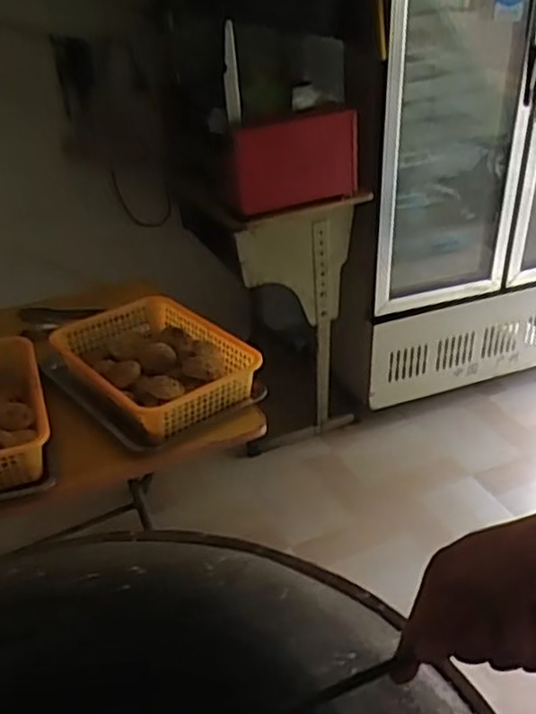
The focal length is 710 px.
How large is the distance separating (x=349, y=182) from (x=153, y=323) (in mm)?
785

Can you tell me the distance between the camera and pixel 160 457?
1.236m

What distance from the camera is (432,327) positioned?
2.383 meters

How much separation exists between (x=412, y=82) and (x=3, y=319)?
1761 mm

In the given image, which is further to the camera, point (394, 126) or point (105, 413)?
point (394, 126)

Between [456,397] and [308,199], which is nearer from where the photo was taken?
[308,199]

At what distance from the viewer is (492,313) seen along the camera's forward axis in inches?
97.58

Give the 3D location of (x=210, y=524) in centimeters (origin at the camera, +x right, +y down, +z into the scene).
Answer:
(-17.5, 51.0, 212.2)

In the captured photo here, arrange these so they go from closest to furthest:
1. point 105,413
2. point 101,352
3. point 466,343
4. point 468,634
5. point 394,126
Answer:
point 468,634 → point 105,413 → point 101,352 → point 394,126 → point 466,343

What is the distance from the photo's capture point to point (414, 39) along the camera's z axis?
8.210 feet

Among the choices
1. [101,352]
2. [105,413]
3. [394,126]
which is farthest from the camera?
[394,126]

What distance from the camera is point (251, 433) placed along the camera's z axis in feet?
4.367

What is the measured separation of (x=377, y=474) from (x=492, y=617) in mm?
1996

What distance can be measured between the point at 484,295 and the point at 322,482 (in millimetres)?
849

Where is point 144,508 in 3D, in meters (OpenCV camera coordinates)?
(-0.355, 0.438, 2.026)

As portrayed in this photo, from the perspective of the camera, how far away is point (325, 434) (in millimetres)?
2531

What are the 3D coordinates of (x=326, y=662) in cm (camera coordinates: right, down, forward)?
(5.0, 26.0, 58.1)

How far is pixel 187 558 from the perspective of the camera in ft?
2.374

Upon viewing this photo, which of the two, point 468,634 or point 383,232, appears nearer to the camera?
point 468,634

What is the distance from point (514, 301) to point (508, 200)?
39.8 cm

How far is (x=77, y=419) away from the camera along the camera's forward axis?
54.35 inches

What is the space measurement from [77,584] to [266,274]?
1.560 meters

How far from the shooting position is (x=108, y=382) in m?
1.330
